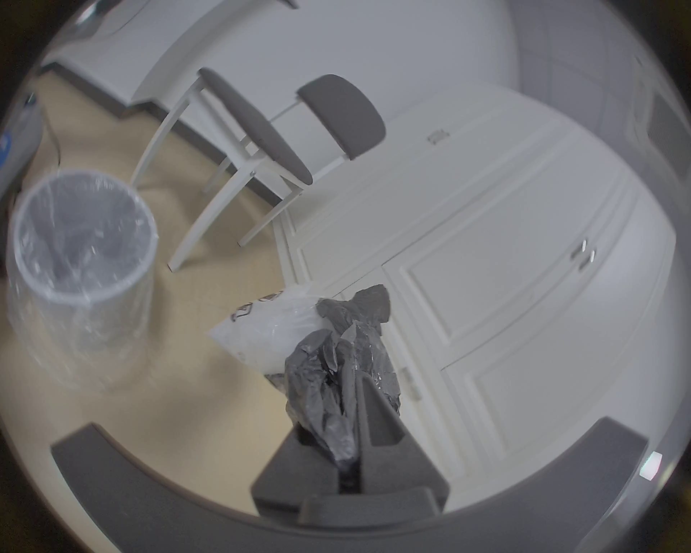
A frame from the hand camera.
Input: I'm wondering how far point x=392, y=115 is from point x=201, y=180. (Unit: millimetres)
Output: Roughly 1324 mm in a straight line.
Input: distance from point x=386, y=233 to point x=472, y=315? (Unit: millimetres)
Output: Looks like 425 mm.
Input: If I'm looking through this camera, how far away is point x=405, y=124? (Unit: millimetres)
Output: Somewhere near 881 mm.
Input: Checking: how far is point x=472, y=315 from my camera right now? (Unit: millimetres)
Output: It's 479 mm away.
